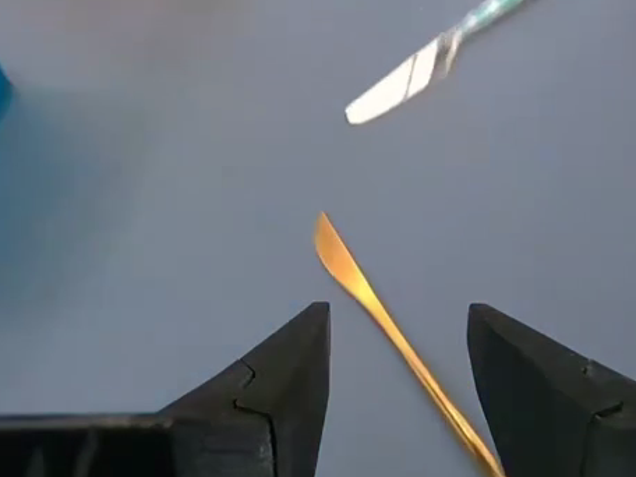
So which is further, the spot at [147, 458] or the spot at [156, 246]?

spot at [156, 246]

So which is further, the spot at [43, 359] or the spot at [483, 34]?

spot at [483, 34]

So which is further, the spot at [269, 158] or the spot at [193, 311]?

spot at [269, 158]

